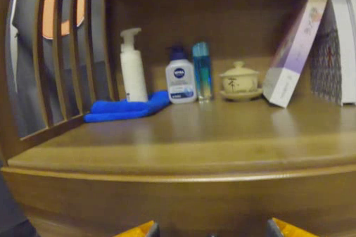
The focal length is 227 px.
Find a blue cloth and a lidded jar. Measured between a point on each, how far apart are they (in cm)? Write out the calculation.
Blue cloth: pixel (127, 109), depth ≈ 37.9 cm
Lidded jar: pixel (240, 81), depth ≈ 40.8 cm
Offset in the image plane ≈ 21.1 cm
Depth offset = 40.8 - 37.9 = 2.9 cm
Total distance = √(offset in the image plane² + depth offset²) = √(21.1² + 2.9²) = 21.3 cm
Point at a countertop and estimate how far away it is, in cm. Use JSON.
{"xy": [234, 141], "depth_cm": 21.4}
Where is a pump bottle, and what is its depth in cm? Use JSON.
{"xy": [133, 67], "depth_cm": 42.7}
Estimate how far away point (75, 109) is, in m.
0.374
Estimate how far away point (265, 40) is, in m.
0.450
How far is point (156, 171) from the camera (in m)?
0.173
